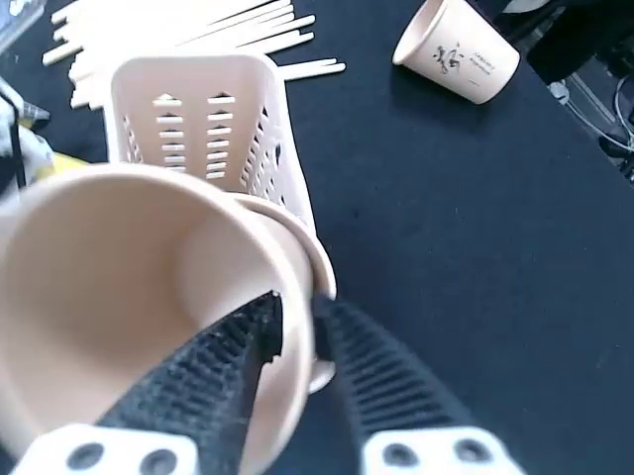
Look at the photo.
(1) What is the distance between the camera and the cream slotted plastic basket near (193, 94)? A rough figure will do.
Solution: 22 cm
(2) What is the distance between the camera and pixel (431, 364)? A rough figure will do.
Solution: 34 cm
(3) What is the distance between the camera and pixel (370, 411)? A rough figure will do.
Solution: 9 cm
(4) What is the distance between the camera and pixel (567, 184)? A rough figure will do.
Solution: 41 cm
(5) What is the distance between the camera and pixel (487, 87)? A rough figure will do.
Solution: 37 cm
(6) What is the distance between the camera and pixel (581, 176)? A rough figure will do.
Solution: 41 cm
